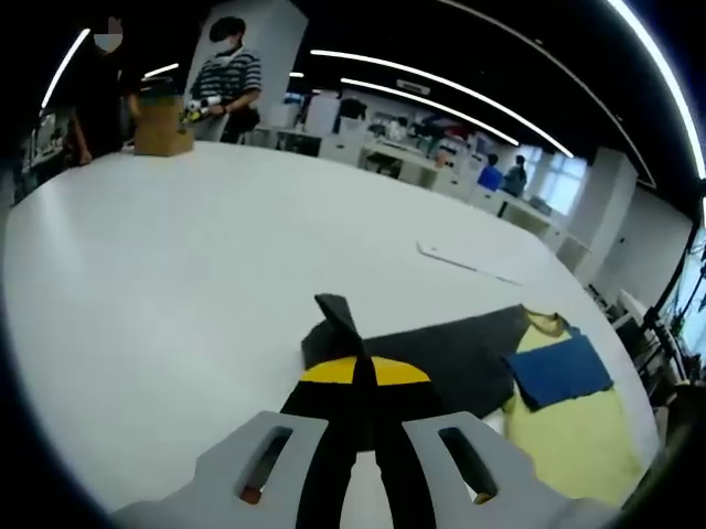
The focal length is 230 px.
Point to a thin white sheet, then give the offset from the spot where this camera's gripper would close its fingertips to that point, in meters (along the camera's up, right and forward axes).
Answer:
(468, 263), offset (0.044, 0.217, 0.320)

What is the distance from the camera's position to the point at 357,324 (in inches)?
9.87

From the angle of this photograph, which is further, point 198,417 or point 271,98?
point 271,98

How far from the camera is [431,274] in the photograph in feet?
1.246

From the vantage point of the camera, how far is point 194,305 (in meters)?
0.202

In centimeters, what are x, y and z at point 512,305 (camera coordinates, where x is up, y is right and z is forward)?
(-8.2, 27.3, 36.0)

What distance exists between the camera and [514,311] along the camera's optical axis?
0.333 m

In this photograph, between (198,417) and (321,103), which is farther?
(321,103)

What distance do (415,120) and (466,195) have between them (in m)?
3.901

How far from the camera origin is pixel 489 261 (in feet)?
1.591

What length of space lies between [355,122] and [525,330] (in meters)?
2.241

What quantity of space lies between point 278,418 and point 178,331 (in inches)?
7.36

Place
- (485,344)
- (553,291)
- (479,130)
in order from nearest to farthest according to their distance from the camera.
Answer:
(485,344) < (553,291) < (479,130)

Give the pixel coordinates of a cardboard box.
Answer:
[161,125]

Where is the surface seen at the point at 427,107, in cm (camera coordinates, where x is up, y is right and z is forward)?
(372.8, 157.0, 466.2)

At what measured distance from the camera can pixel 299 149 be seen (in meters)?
2.183

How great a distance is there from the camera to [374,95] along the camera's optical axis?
458.0 cm

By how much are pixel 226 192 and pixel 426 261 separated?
469 millimetres

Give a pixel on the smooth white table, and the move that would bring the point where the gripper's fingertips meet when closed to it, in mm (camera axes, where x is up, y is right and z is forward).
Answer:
[166,254], offset (60, -280, 124)

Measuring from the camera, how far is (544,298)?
0.420 m
